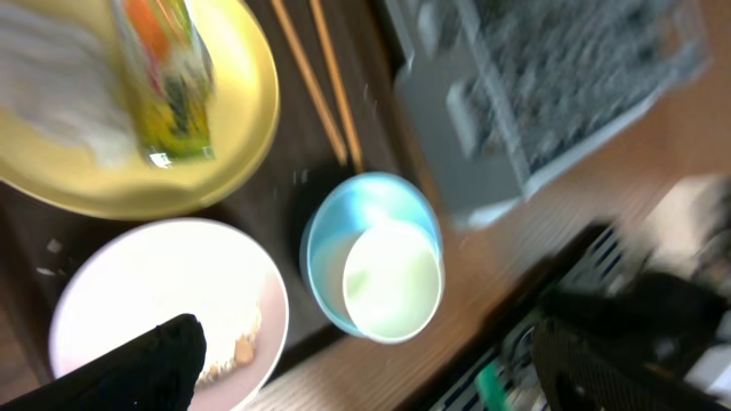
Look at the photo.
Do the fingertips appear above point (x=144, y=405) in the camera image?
yes
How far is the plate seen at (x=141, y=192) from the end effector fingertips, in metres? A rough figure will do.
approx. 0.20 m
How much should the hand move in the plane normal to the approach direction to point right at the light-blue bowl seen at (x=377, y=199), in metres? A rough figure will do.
right 0.01 m, down 0.06 m
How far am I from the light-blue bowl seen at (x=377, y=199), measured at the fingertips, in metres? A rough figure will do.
approx. 0.22 m
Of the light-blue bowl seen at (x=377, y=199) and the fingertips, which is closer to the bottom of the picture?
the fingertips
